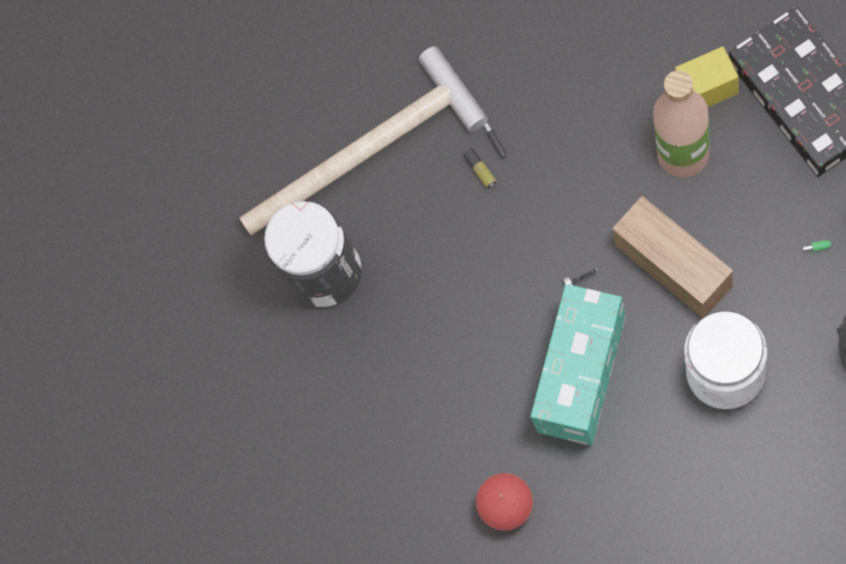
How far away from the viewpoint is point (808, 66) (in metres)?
2.49

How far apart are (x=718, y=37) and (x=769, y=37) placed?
0.239ft

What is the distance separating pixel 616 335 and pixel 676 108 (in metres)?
0.27

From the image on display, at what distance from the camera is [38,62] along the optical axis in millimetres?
2665

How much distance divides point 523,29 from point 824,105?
14.63 inches

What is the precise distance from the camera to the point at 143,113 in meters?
2.63

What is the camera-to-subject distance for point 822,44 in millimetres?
2490

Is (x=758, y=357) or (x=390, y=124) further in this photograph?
(x=390, y=124)

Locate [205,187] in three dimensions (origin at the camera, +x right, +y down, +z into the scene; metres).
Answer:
(-0.260, -0.113, 2.591)

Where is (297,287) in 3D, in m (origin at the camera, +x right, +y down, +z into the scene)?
(-0.142, 0.006, 2.449)

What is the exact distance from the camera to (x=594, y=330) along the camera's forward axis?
94.00 inches

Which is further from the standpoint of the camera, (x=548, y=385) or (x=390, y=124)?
(x=390, y=124)

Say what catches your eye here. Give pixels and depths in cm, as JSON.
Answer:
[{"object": "block", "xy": [672, 257], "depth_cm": 241.8}, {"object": "plug", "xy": [495, 141], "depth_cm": 254.7}]

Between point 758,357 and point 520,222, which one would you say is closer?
point 758,357

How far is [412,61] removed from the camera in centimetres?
259.7

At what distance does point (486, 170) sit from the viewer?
253.4 cm

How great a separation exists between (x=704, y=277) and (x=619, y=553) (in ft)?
1.05

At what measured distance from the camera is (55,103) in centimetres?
264.7
